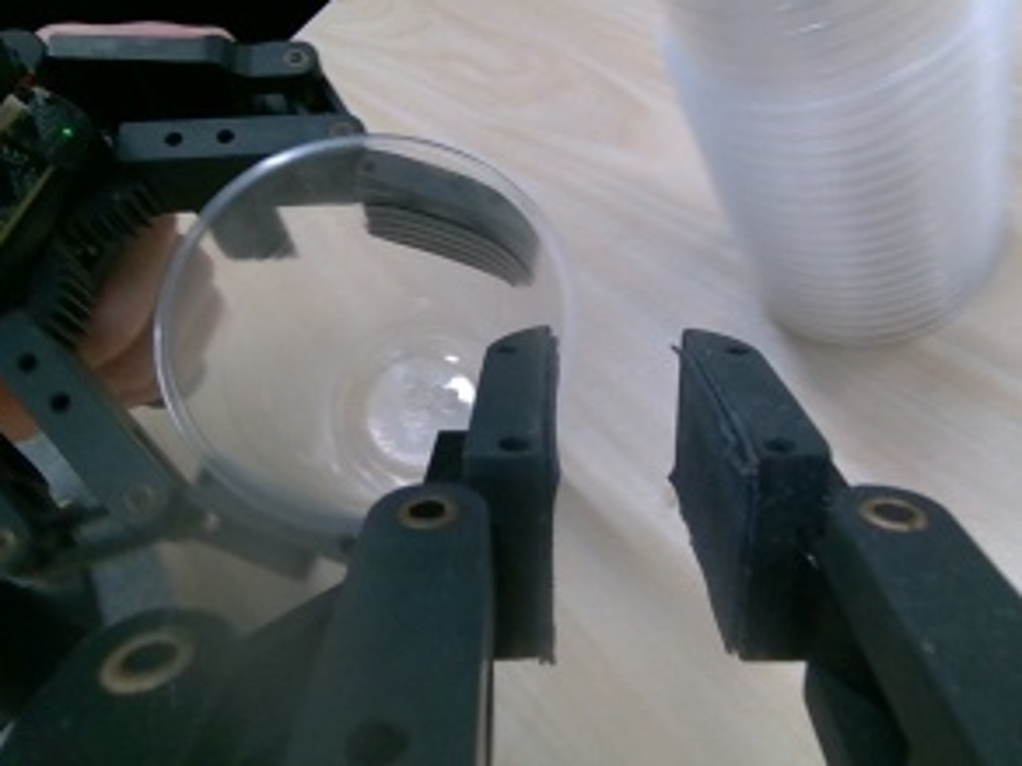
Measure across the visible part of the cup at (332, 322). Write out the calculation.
Actual size ~ 7.5 cm
Endpoints: (198, 451), (494, 169)
Apparent size = sqrt((494 - 198)**2 + (451 - 169)**2) = 409 px
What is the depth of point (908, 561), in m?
0.06
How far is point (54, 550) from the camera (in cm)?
12.3
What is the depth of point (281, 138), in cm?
15.4
